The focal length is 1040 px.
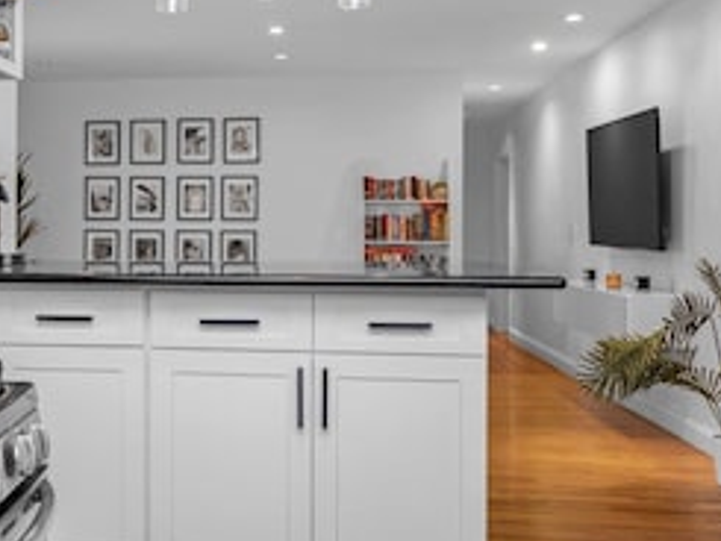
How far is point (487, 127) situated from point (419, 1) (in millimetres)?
7409

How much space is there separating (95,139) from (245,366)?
7.22 m

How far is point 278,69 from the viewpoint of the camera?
8.90 meters

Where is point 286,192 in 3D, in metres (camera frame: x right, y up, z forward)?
(-0.67, 0.70, 9.29)

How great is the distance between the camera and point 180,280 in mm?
2495

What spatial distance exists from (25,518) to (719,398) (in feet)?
14.6

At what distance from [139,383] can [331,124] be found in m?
6.89

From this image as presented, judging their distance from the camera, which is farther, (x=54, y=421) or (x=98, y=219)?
(x=98, y=219)

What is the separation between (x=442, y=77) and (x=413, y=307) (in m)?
6.90

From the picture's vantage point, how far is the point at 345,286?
8.25 feet

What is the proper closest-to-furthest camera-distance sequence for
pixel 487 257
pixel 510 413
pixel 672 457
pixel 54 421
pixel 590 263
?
pixel 54 421, pixel 672 457, pixel 510 413, pixel 590 263, pixel 487 257

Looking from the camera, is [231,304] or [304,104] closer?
[231,304]

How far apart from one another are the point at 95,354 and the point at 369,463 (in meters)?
0.72

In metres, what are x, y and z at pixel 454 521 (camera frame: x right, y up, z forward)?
(0.21, -0.59, 2.61)

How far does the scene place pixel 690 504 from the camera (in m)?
4.84

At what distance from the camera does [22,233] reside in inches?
339

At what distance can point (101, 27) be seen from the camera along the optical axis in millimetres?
6791

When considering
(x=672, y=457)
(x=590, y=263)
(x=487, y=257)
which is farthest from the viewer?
(x=487, y=257)

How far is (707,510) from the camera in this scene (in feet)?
15.6

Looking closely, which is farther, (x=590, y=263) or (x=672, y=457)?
(x=590, y=263)

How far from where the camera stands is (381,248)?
30.2 feet

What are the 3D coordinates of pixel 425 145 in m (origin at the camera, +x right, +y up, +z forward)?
(0.52, 1.09, 9.26)

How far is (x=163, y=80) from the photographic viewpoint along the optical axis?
927 cm
